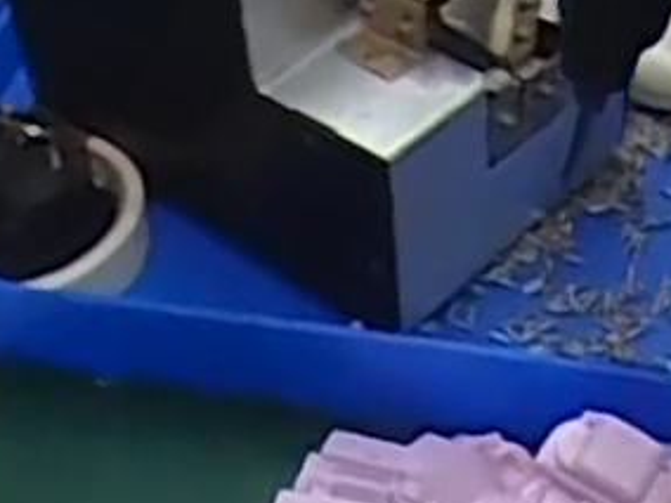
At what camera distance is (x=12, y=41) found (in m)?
0.559

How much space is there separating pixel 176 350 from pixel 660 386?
14.7cm

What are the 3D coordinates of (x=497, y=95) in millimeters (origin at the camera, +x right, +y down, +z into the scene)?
(49, -47, 462)

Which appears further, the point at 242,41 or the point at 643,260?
the point at 643,260

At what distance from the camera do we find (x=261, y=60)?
459 mm

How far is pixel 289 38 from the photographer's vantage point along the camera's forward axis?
0.464 metres

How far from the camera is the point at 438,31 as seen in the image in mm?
467

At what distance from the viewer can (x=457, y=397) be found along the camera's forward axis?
45.8 cm

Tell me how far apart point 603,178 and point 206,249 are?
0.462 feet

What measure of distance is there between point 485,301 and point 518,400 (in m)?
0.056

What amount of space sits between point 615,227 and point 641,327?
0.157ft

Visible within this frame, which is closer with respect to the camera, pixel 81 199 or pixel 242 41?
pixel 242 41

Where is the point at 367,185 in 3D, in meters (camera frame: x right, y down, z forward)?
(0.009, -0.020, 0.449)

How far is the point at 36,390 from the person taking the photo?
498 mm

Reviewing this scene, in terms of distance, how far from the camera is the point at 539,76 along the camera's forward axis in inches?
18.59

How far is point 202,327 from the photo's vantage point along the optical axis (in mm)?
465

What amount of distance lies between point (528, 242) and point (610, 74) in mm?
127

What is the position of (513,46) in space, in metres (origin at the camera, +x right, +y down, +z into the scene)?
(0.056, -0.064, 0.474)

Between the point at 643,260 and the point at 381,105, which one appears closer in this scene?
the point at 381,105

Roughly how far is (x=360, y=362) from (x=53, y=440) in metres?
0.109

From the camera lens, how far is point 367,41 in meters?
0.474
